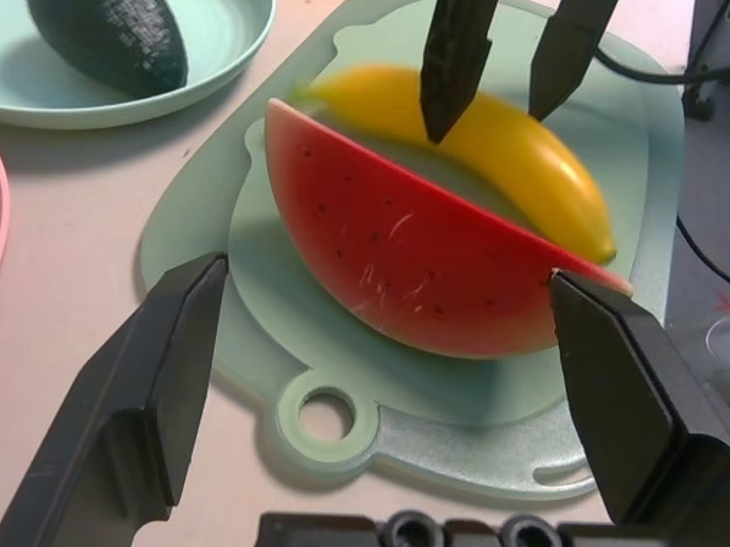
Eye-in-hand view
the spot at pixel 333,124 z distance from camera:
273 mm
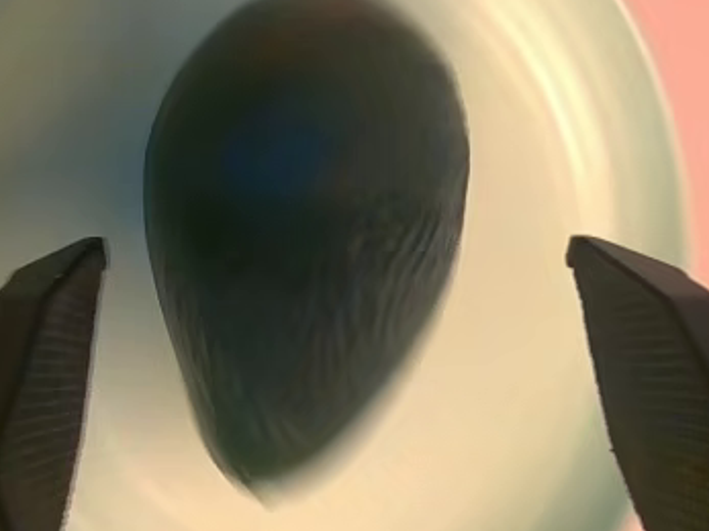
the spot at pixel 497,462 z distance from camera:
199 mm
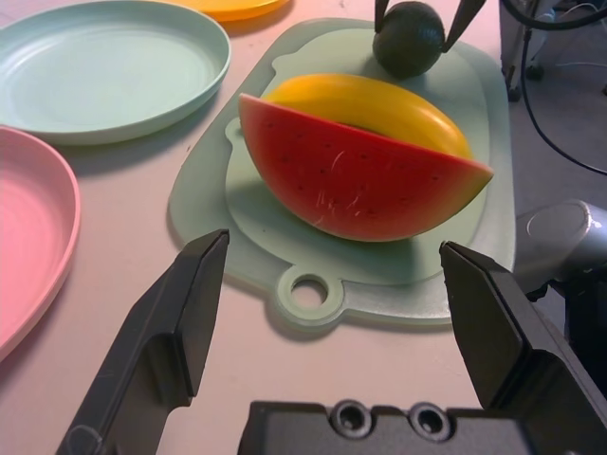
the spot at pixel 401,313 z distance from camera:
175 mm
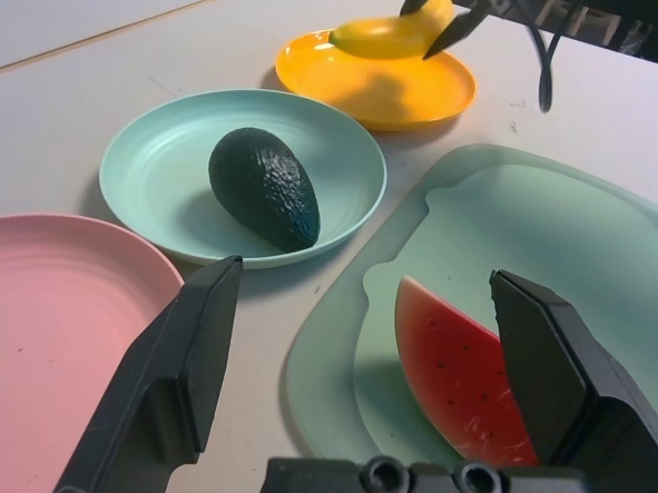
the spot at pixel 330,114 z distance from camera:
349 mm
